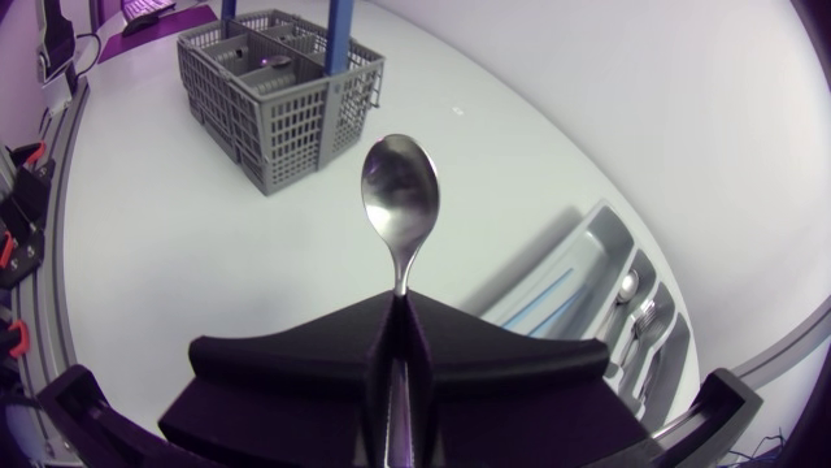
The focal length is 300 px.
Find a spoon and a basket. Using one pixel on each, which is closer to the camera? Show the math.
Spoon: at (399, 183), depth ≈ 10.7 cm
Basket: at (281, 115), depth ≈ 21.0 cm
Compare the depths: 10.7 < 21.0
Closer: spoon
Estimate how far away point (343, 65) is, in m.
0.222
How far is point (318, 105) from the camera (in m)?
0.236
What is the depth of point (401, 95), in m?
0.461
